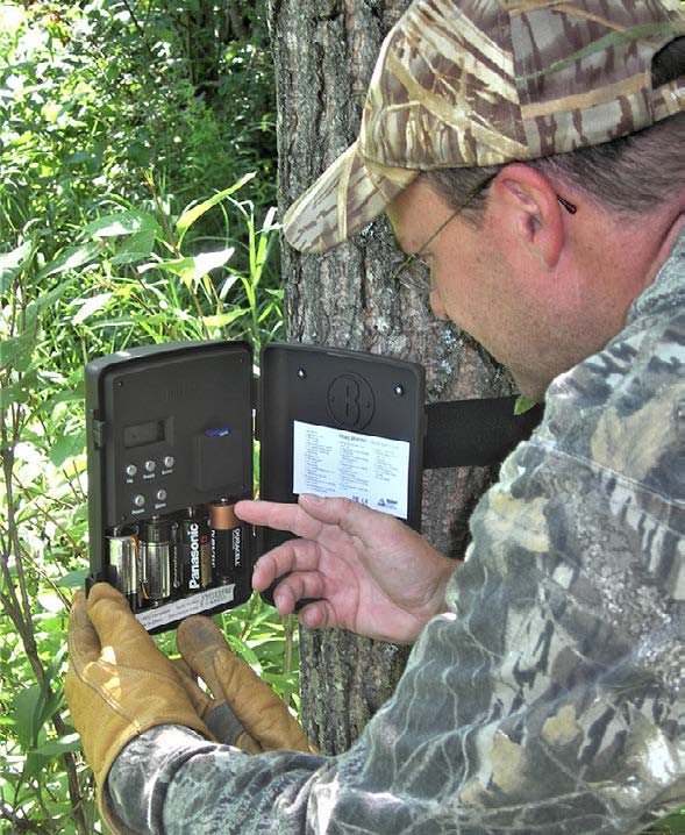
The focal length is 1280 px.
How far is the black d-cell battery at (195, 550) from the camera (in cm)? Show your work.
Opposite edges: (194, 507), (196, 592)
True size ~ 13.7 cm
Size in the image = sqrt((196 - 194)**2 + (592 - 507)**2) = 85 px
Depth = focal length * true size / size in the image = 1280 * 13.7 / 85 = 206.3 cm
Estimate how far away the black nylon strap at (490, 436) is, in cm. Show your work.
Opposite edges: (425, 421), (542, 417)
True size ~ 18.7 cm
Size in the image = sqrt((542 - 425)**2 + (421 - 417)**2) = 117 px
Depth = focal length * true size / size in the image = 1280 * 18.7 / 117 = 204.6 cm
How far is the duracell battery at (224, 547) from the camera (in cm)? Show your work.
Opposite edges: (225, 501), (229, 583)
True size ~ 13.6 cm
Size in the image = sqrt((229 - 225)**2 + (583 - 501)**2) = 82 px
Depth = focal length * true size / size in the image = 1280 * 13.6 / 82 = 212.3 cm
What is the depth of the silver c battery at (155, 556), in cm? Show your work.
Opposite edges: (157, 519), (157, 603)
True size ~ 13.2 cm
Size in the image = 603 - 519 = 84 px
Depth = focal length * true size / size in the image = 1280 * 13.2 / 84 = 201.1 cm
